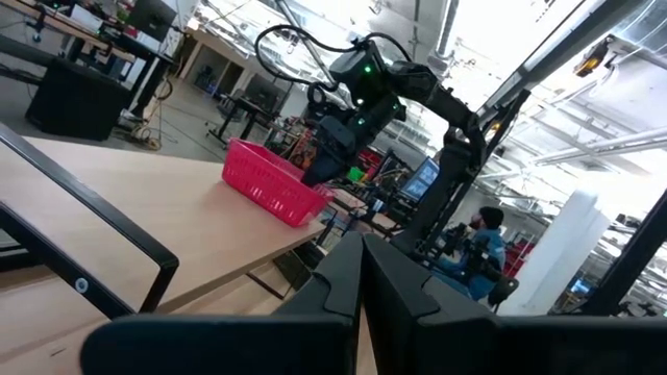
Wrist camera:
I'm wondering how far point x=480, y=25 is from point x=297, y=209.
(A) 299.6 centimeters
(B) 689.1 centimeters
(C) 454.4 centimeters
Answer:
A
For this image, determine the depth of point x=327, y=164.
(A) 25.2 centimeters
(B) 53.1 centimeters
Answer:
B
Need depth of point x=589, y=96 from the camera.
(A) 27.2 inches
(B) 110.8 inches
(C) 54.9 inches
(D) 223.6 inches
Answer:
B
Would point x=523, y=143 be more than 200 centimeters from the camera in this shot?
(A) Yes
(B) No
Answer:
A
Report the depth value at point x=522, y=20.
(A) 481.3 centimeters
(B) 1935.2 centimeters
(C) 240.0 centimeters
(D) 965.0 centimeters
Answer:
C
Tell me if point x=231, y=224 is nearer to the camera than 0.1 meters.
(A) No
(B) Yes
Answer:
A
